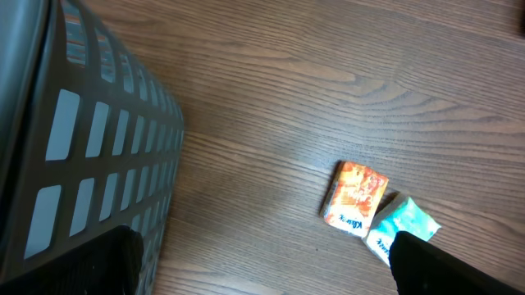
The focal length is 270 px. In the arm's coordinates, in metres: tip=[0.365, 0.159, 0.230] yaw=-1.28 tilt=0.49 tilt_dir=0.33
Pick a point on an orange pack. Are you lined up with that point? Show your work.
Orange pack: pixel (356, 192)
Where the gripper would land: (266, 181)
Error right in the image: about 0.103 m
Error up in the image: about -0.009 m
Image right, in the arm's axes = (cos(yaw), sin(yaw)) = (cos(-1.28), sin(-1.28)) = (0.287, -0.958)
Image up, in the arm's axes = (-sin(yaw), cos(yaw)) = (0.958, 0.287)
Move = error right * image right + error up * image up = 0.103 * (0.287, -0.958) + (-0.009) * (0.958, 0.287) = (0.021, -0.101) m
New position = tip + move = (0.365, 0.159) + (0.021, -0.101) = (0.386, 0.058) m
Distance to move = sqrt(0.021^2 + (-0.101)^2) = 0.103 m
Lined up (within 0.02 m)? 0.103 >= 0.02, so no
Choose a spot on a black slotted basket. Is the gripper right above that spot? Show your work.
Black slotted basket: pixel (90, 160)
Where the gripper would land: (266, 181)
Error right in the image: about -0.078 m
Error up in the image: about 0.028 m
Image right, in the arm's axes = (cos(yaw), sin(yaw)) = (cos(-1.28), sin(-1.28)) = (0.287, -0.958)
Image up, in the arm's axes = (-sin(yaw), cos(yaw)) = (0.958, 0.287)
Move = error right * image right + error up * image up = -0.078 * (0.287, -0.958) + 0.028 * (0.958, 0.287) = (0.004, 0.083) m
New position = tip + move = (0.365, 0.159) + (0.004, 0.083) = (0.369, 0.242) m
Distance to move = sqrt(0.004^2 + 0.083^2) = 0.083 m
Lined up (within 0.02 m)? 0.083 >= 0.02, so no
